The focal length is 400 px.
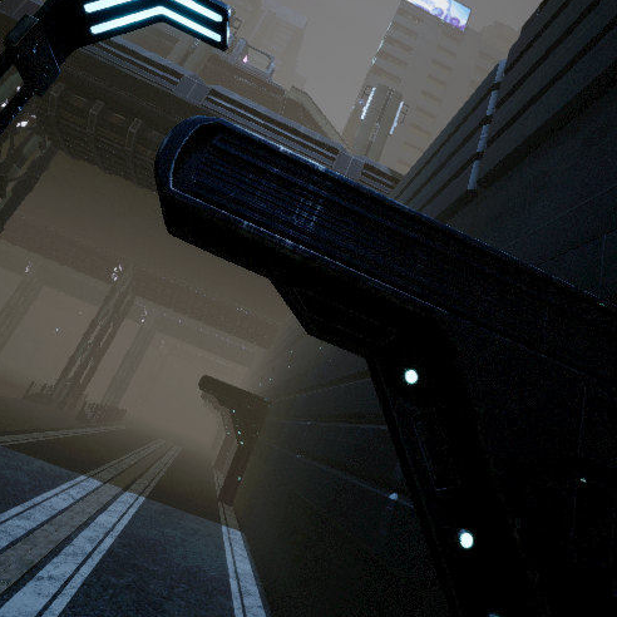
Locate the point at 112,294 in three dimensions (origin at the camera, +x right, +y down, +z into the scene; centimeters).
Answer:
(-1542, -118, 3132)

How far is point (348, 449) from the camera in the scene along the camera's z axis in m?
7.63

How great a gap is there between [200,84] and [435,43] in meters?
54.3

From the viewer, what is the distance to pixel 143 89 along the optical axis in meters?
13.2

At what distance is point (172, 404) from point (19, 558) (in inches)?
2473

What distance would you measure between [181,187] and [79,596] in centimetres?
715

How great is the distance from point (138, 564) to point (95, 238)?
87.9 feet

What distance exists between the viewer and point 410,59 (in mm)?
52516

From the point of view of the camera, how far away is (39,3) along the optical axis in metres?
13.8

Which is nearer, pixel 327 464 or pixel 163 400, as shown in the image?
pixel 327 464

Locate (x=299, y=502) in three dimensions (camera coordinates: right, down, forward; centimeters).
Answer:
(-24, 470, 991)

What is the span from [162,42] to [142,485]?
3045 cm

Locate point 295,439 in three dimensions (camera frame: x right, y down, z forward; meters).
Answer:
(-0.40, 3.86, 11.98)

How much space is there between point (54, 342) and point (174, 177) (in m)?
73.4

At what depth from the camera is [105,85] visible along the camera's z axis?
1322 centimetres

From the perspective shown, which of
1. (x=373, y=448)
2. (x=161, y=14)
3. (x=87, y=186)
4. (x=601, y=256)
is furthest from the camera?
(x=87, y=186)

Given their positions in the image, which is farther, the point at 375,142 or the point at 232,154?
the point at 375,142

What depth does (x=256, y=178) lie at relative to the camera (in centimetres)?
264

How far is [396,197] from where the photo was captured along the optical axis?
1242 centimetres

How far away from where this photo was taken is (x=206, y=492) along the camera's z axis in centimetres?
1953

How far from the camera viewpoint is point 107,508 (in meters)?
11.4

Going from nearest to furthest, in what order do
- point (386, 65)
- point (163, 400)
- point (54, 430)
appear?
point (54, 430) < point (386, 65) < point (163, 400)

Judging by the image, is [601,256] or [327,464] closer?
[601,256]
